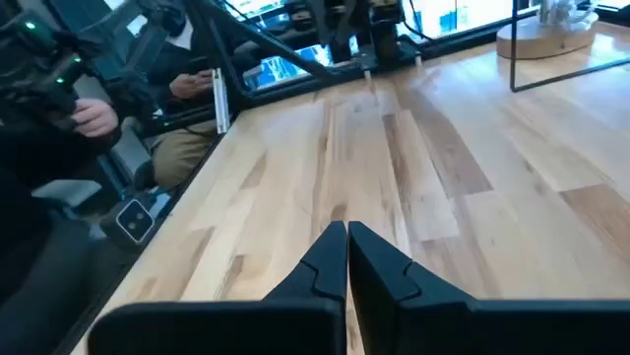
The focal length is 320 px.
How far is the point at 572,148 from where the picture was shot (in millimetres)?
314

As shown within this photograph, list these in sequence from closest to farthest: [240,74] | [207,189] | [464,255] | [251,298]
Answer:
[464,255]
[251,298]
[207,189]
[240,74]

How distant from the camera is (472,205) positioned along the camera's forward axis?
11.47 inches

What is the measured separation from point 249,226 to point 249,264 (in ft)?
0.204

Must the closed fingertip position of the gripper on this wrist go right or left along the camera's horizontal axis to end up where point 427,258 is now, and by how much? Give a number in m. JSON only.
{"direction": "right", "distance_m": 0.075}

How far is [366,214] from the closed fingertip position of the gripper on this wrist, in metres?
0.220

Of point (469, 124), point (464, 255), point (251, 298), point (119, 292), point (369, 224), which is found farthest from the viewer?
point (469, 124)

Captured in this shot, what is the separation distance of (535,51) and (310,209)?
45.2 cm

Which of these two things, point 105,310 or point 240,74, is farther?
point 240,74

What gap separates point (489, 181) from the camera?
0.310 meters

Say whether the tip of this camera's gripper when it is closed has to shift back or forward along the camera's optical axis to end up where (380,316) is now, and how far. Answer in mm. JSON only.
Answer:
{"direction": "back", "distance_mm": 40}

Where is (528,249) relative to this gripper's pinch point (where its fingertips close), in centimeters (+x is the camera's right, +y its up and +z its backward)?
(14.4, -3.6, -12.8)

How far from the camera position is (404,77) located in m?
0.623

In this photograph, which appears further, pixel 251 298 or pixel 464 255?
pixel 251 298

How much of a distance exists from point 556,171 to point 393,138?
7.60 inches

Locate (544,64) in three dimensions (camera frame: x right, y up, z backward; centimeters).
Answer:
(34.2, 17.2, -48.5)

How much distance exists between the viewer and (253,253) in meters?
0.327

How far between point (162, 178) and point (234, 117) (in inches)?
26.61

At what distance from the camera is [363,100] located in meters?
0.589

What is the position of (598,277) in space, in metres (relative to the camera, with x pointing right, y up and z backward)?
(0.179, -0.066, -0.206)

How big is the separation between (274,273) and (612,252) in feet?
0.847

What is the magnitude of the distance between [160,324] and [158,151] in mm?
1327

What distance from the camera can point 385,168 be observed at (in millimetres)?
384

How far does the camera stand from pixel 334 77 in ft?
2.302

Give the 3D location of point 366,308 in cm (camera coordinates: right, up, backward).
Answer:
(1.1, -3.3, -7.9)

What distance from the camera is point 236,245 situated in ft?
1.134
